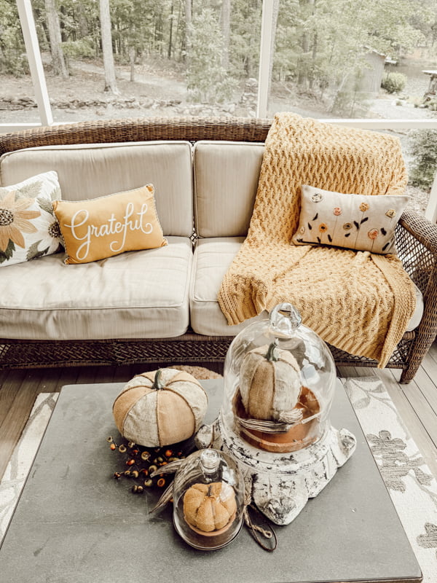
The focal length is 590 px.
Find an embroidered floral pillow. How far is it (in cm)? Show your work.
Position in the image: (348, 220)
Opposite edges: (300, 217), (396, 223)
Size in the image = sqrt((396 - 300)^2 + (223 - 217)^2) = 96 px
Physical size ≈ 35.6 cm
Depth = focal length * physical size / size in the image = 590 * 35.6 / 96 = 218.8 cm
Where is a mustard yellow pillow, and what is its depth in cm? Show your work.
Position in the image: (108, 225)
Opposite edges: (60, 231), (156, 218)
Size in the image = sqrt((156 - 60)^2 + (231 - 218)^2) = 97 px
Physical size ≈ 35.6 cm
Depth = focal length * physical size / size in the image = 590 * 35.6 / 97 = 216.5 cm
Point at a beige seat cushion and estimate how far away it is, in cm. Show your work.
Position in the image: (211, 280)
Opposite edges: (191, 283), (421, 315)
Size in the image = sqrt((421 - 191)^2 + (315 - 283)^2) = 232 px
Physical size ≈ 81.3 cm
Depth = focal length * physical size / size in the image = 590 * 81.3 / 232 = 206.8 cm
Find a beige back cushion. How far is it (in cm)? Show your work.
Position in the image: (225, 186)
Opposite edges: (218, 236), (231, 142)
Size in the image = sqrt((231 - 218)^2 + (236 - 142)^2) = 95 px
Physical size ≈ 37.7 cm
Depth = focal length * physical size / size in the image = 590 * 37.7 / 95 = 234.1 cm
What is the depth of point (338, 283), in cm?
200.6
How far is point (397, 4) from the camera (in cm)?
251.3
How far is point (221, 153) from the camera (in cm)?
232.7
